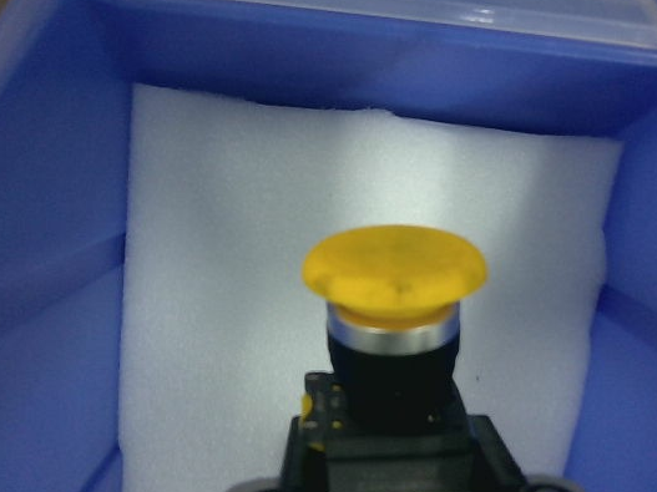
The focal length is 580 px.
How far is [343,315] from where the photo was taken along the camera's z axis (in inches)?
5.30

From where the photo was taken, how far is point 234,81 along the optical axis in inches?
7.64

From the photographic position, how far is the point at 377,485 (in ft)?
0.427

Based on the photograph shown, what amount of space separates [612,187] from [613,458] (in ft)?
0.306

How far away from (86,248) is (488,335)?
141 millimetres

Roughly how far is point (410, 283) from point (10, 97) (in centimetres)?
10.0

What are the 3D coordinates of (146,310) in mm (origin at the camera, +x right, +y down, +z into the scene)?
(-66, 23, 212)

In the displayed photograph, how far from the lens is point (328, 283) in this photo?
0.133 meters

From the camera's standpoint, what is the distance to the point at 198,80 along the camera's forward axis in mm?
195

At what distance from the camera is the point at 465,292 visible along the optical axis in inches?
5.22

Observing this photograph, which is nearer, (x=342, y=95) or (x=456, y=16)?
(x=456, y=16)

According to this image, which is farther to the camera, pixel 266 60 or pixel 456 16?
pixel 266 60

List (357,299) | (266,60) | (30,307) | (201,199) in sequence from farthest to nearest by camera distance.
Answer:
(201,199), (266,60), (30,307), (357,299)

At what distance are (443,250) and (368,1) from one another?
7.4 cm

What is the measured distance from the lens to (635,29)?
0.159 m

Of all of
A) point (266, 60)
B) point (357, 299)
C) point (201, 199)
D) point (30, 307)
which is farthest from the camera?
point (201, 199)

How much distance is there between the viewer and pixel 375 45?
16.8cm

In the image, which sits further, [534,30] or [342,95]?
[342,95]

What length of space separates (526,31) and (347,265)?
0.281ft

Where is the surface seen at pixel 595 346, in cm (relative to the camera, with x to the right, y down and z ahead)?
(9.7, 3.7, 20.9)

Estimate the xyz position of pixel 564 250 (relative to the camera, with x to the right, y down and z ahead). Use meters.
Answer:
(0.084, 0.002, 0.205)

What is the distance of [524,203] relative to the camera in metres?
0.203

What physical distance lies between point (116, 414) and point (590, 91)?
19.9cm
